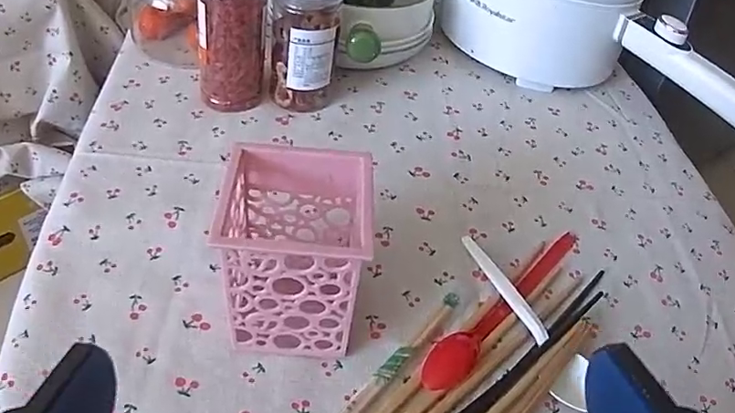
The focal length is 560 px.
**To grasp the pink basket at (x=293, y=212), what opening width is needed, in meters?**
0.073m

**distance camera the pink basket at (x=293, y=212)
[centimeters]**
33.3cm

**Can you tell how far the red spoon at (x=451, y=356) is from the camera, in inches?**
12.5in

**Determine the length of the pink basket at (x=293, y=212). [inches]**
4.7in

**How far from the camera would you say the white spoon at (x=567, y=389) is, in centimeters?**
31.5cm

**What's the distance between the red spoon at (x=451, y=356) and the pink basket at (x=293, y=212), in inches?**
5.0in

